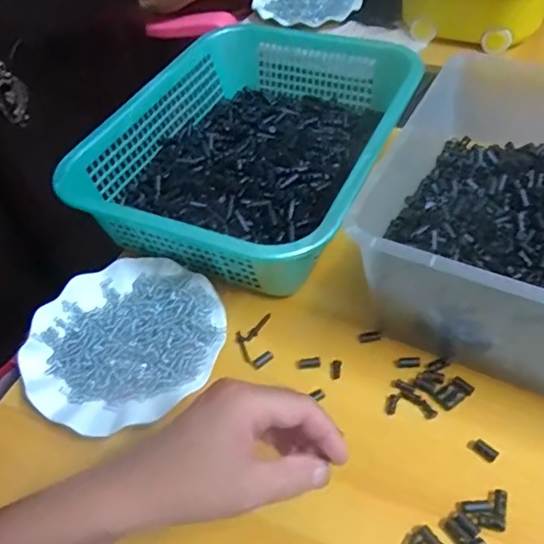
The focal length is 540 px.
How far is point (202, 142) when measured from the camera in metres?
0.631

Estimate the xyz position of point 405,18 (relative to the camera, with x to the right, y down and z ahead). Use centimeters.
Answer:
(21.2, -40.3, 85.2)

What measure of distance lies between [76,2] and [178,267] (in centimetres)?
49.8

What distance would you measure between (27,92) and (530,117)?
2.084 feet

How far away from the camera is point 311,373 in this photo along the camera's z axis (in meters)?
0.479

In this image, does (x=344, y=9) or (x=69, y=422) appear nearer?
(x=69, y=422)

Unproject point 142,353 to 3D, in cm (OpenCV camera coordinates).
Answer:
(-11.8, 7.4, 48.8)

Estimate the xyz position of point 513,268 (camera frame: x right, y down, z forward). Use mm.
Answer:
(219, -4, 487)

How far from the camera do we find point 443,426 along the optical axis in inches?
17.24

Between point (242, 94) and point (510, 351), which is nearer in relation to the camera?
point (510, 351)

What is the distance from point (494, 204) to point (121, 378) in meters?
0.382

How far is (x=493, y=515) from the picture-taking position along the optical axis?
15.25 inches

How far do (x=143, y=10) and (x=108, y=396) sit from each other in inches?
28.21

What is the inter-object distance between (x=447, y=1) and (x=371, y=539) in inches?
29.51

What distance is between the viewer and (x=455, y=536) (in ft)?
1.250

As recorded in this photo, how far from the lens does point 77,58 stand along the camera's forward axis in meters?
0.793

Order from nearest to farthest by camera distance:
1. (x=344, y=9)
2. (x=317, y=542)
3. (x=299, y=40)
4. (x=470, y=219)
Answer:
(x=317, y=542)
(x=470, y=219)
(x=299, y=40)
(x=344, y=9)

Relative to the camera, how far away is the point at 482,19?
2.602 feet

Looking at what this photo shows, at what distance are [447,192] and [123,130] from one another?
36.1cm

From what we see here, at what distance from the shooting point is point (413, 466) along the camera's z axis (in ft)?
1.375

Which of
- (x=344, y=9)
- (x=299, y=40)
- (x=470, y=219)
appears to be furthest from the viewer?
(x=344, y=9)

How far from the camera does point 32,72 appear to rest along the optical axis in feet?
2.402
